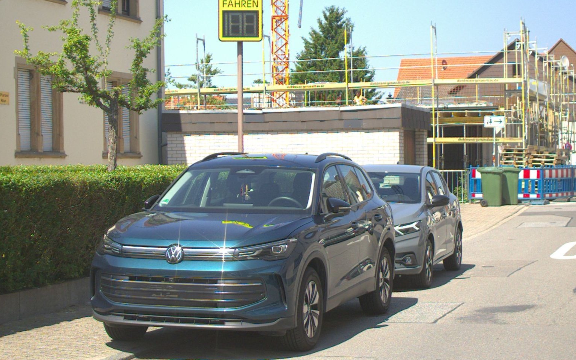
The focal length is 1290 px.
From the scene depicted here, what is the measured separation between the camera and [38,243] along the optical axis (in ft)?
40.3

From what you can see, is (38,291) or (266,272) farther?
(38,291)

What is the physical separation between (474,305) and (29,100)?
15000 mm

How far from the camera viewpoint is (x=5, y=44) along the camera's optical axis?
25763 millimetres

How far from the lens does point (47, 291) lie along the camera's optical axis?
41.3 feet

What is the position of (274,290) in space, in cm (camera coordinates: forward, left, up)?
(1020, 10, -86)

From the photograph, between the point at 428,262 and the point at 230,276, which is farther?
the point at 428,262

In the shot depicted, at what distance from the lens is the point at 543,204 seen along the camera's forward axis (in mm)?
36457

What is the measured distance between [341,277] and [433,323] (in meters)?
1.47

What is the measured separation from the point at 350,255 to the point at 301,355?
4.16 ft

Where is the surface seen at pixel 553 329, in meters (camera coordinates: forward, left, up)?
(12.04, -2.46, -1.38)

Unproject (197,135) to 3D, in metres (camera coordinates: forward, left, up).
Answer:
(32.56, 2.29, 1.10)

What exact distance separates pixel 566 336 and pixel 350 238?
2.11 meters

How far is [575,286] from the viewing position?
1593 cm

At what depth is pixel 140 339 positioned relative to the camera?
36.4ft

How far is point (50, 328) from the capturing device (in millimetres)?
11972

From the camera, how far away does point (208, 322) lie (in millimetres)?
10185

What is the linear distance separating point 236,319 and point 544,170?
28.5 meters

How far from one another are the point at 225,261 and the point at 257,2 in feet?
28.2

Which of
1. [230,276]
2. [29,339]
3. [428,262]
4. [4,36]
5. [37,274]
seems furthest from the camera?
[4,36]

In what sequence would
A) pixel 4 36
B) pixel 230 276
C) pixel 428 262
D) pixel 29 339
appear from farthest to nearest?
pixel 4 36 > pixel 428 262 > pixel 29 339 > pixel 230 276

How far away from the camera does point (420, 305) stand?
14.3 m

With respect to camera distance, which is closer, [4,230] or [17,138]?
[4,230]
